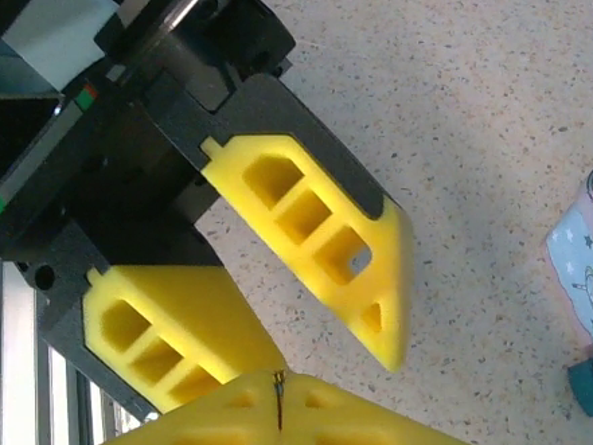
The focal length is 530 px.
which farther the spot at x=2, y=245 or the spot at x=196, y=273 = the spot at x=196, y=273
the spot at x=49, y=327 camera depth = 0.12 meters
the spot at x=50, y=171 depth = 0.12 meters
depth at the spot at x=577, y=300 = 0.27 meters
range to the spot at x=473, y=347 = 0.28 meters
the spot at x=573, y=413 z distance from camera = 0.27 meters
